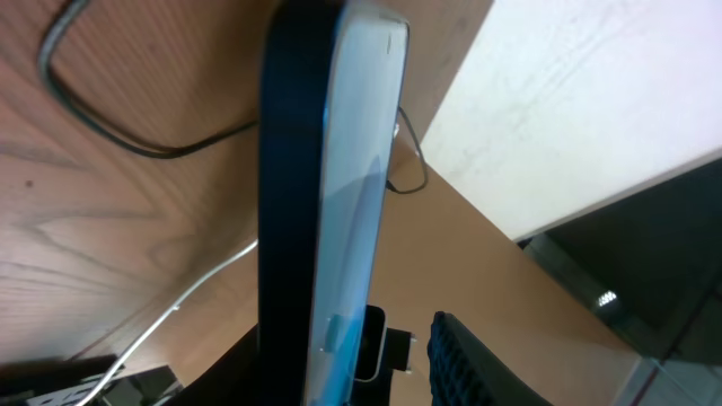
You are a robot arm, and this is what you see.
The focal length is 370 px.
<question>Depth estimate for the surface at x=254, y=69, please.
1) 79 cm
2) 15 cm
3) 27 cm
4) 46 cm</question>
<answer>3)</answer>
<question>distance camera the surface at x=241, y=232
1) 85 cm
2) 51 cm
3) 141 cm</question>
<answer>2)</answer>
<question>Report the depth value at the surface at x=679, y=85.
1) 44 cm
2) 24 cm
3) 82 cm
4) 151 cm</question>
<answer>1)</answer>
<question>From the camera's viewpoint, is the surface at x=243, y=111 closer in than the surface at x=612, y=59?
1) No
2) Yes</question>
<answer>2)</answer>
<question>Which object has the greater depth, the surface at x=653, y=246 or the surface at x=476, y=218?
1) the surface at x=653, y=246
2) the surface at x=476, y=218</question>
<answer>2)</answer>
